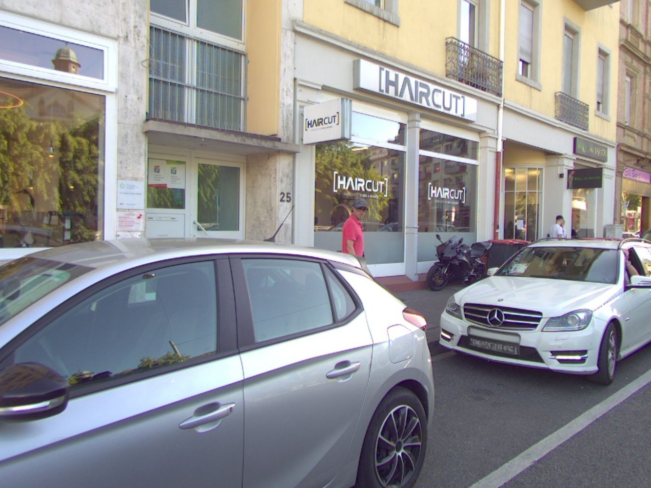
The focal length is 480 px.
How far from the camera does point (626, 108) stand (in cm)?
1911

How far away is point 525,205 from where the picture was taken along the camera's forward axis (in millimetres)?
17668

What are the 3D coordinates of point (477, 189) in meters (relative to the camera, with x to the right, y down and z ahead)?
(3.82, -1.32, 12.39)

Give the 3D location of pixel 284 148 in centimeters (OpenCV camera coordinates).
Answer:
(-67, -147, 771)

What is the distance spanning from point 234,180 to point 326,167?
713 cm

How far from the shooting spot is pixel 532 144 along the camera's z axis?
50.8 ft

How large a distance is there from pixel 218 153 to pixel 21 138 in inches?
213

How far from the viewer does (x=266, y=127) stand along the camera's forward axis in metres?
7.78

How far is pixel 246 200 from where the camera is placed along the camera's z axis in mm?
8244

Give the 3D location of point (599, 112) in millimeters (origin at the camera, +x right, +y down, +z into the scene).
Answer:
(9444, -4385, 17070)

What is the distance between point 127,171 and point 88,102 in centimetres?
173

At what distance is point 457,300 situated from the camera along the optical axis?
5841 mm

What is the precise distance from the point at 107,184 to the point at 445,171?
11.1m

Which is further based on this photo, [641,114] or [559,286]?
[641,114]

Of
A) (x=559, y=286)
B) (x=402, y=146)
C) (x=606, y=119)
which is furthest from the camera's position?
(x=606, y=119)

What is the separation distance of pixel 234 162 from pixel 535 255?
493 centimetres

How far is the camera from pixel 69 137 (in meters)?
7.54

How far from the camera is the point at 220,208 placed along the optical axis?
889cm

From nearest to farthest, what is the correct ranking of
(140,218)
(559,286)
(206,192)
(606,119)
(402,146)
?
1. (559,286)
2. (140,218)
3. (206,192)
4. (402,146)
5. (606,119)

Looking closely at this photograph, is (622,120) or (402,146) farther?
(622,120)

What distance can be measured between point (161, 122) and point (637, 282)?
233 inches

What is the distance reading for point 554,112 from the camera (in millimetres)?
14627

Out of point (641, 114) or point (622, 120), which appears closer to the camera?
point (622, 120)
